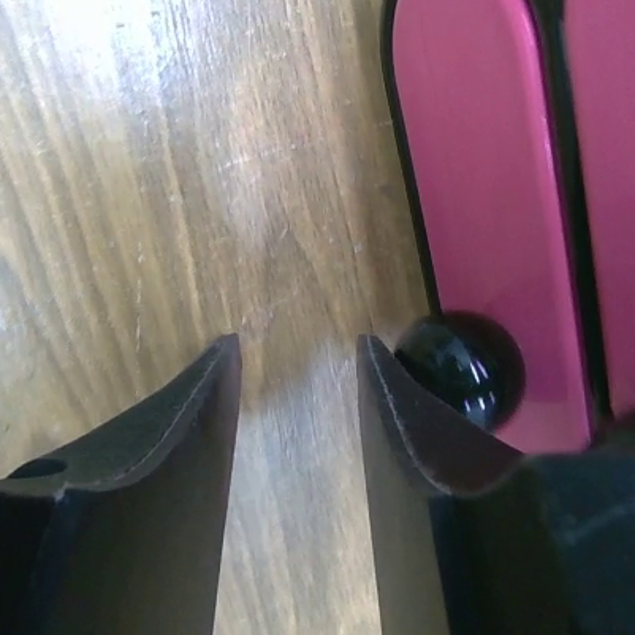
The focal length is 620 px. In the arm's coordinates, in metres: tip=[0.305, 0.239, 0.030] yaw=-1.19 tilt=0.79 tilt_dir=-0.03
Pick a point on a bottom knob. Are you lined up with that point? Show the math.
Bottom knob: pixel (453, 360)
Spot straight below the gripper: (276, 334)
Gap right in the image ≈ 0.025 m
Gap up in the image ≈ 0.002 m
Image right, in the arm's axes = (cos(yaw), sin(yaw)) = (cos(-1.19), sin(-1.19)) = (0.372, -0.928)
Image up, in the arm's axes = (-sin(yaw), cos(yaw)) = (0.928, 0.372)
Move = gap right × image right + gap up × image up = 0.025 × (0.372, -0.928) + 0.002 × (0.928, 0.372) = (0.011, -0.022) m
New position = tip + move = (0.305, 0.239) + (0.011, -0.022) = (0.316, 0.217) m
Length of the move = √(0.011² + (-0.022)²) = 0.025 m
Lined up (within 0.02 m)? 0.025 ≥ 0.02, so no
